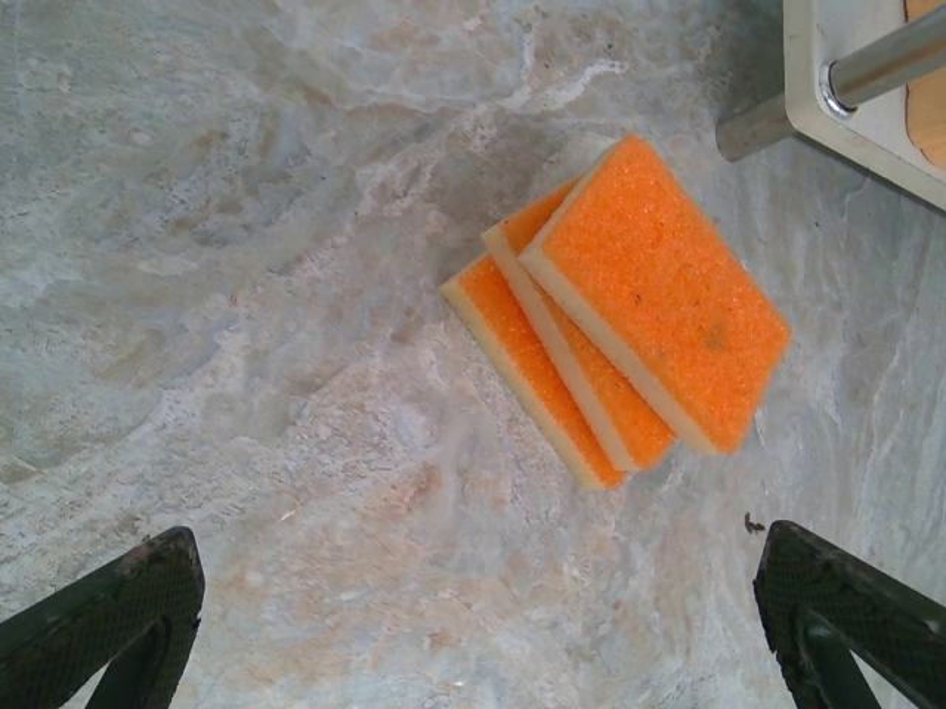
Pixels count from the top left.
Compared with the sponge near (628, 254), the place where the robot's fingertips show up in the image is lower.
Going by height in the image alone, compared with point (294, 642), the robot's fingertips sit higher.
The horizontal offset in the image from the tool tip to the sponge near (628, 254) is 5.6 centimetres to the right.
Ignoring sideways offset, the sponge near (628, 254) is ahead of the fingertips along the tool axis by 13.6 centimetres.
